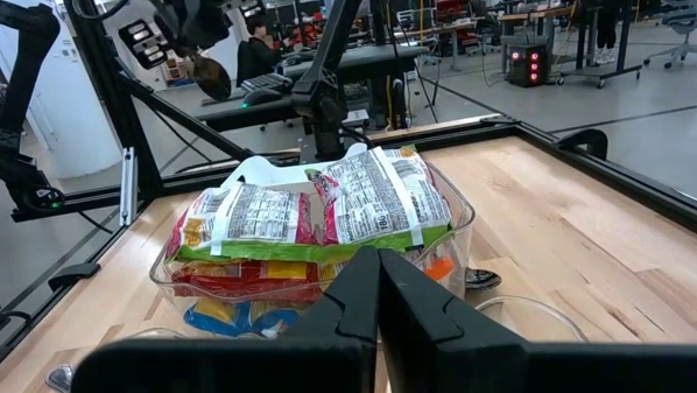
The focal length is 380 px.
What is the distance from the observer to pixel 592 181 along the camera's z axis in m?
0.530

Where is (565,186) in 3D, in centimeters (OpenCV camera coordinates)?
(30.5, -1.5, 53.2)

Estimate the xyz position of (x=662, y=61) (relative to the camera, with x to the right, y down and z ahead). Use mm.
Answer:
(3944, -1699, 4774)

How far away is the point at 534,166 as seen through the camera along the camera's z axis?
605mm

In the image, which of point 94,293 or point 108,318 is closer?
point 108,318

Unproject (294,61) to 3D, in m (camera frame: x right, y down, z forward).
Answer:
(-0.191, -0.477, 1.336)

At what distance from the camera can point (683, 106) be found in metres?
3.341

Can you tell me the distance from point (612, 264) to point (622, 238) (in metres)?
0.052

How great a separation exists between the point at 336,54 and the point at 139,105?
37.5 cm

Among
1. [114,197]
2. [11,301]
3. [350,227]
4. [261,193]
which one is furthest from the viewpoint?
[11,301]

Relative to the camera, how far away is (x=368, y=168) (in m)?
0.336

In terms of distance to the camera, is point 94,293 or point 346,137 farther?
point 346,137

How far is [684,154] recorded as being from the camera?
256.5 centimetres

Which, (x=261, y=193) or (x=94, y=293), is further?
(x=94, y=293)

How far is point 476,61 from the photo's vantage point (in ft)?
17.686

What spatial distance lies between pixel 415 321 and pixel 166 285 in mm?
265

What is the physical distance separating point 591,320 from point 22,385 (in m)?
0.508

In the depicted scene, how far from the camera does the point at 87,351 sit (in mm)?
370

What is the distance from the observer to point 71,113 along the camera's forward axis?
3.496 m

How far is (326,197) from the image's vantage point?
32.7 cm

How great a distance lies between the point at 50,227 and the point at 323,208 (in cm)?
358.3

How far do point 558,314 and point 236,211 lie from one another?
0.937 ft

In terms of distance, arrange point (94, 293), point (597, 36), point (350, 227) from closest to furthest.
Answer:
1. point (350, 227)
2. point (94, 293)
3. point (597, 36)
